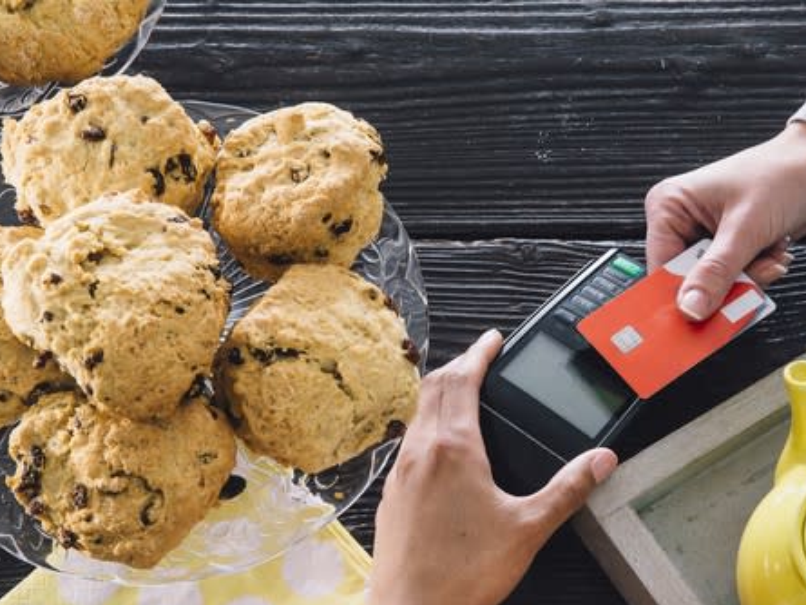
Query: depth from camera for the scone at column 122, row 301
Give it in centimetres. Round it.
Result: 84 cm
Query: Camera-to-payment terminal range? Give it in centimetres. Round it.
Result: 105 cm
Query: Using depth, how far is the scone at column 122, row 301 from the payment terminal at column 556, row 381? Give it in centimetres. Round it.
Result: 30 cm
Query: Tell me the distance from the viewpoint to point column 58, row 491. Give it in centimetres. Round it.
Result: 87 cm
